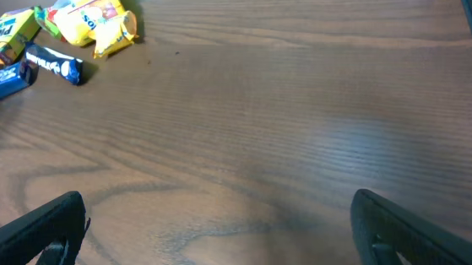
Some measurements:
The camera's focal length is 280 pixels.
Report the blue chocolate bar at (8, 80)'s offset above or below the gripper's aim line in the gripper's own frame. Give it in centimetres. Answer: Down 4.5 cm.
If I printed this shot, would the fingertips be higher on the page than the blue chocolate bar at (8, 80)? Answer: No.
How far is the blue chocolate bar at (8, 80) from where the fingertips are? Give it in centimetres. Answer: Roughly 40.8 cm.
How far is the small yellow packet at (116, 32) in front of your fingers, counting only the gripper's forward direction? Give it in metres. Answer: Roughly 0.301 m.
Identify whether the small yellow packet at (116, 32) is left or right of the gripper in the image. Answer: Left.
